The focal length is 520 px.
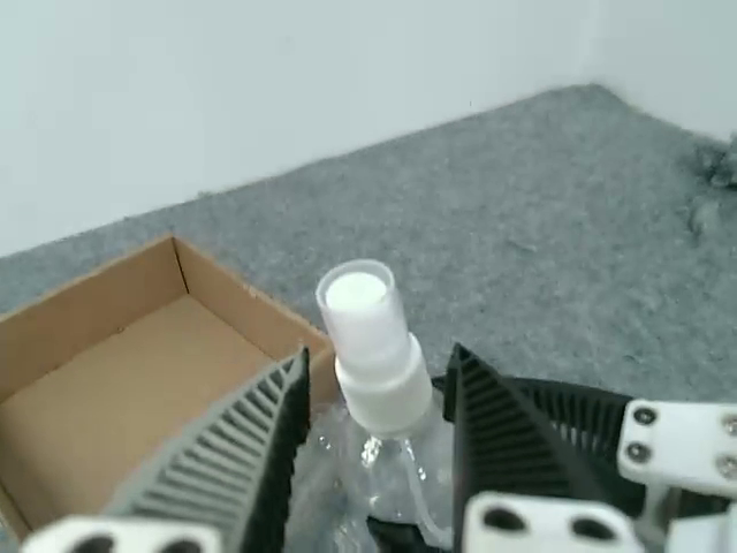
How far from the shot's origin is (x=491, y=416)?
9.9 cm

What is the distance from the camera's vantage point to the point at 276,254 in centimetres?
51.0

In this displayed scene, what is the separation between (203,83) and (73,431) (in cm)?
33.0

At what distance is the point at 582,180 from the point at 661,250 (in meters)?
0.128

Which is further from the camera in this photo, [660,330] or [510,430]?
[660,330]

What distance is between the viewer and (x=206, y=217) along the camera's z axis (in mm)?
553

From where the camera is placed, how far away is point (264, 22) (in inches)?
19.49

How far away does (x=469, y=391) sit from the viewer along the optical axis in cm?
11.0

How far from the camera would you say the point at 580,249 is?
52.3 centimetres

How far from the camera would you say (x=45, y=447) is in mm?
356

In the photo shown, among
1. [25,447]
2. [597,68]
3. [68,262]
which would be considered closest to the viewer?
[25,447]

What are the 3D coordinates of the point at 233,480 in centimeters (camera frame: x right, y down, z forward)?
(-2.2, 3.2, 8.6)

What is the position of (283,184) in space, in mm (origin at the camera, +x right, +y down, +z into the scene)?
(-94, -114, 593)

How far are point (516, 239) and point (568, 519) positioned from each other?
484 mm

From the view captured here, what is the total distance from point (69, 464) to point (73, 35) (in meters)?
0.334

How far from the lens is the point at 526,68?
713mm

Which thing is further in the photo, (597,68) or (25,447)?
(597,68)

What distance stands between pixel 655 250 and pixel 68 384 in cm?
54.2

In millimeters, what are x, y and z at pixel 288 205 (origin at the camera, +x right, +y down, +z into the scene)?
(-85, -86, 562)

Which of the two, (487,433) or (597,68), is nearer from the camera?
(487,433)

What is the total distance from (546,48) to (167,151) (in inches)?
20.34

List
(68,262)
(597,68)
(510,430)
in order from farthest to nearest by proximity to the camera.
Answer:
(597,68)
(68,262)
(510,430)

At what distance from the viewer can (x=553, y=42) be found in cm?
70.9
